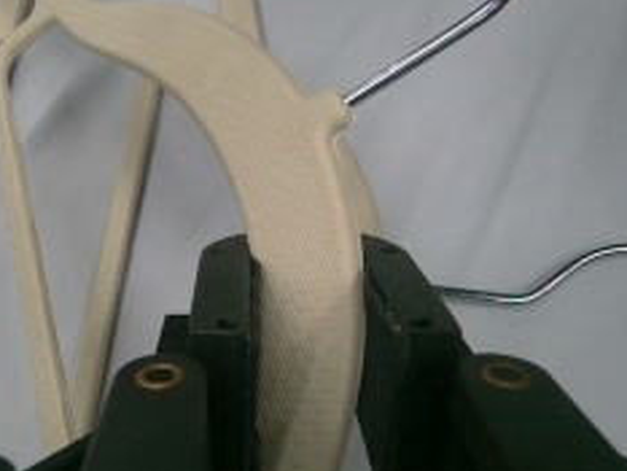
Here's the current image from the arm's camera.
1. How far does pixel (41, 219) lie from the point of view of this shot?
Approx. 14.6 cm
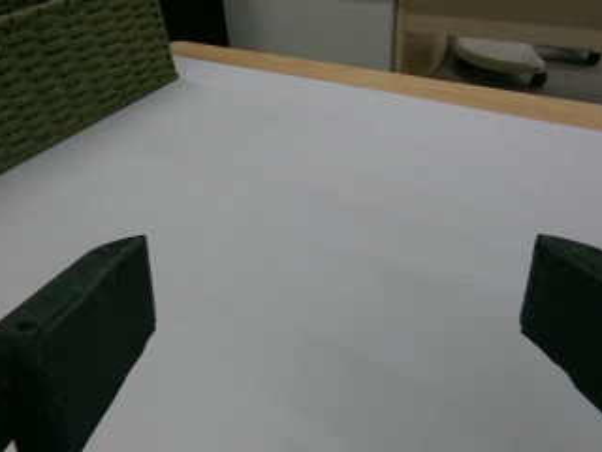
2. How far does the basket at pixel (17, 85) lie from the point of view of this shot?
Approx. 37.1 cm
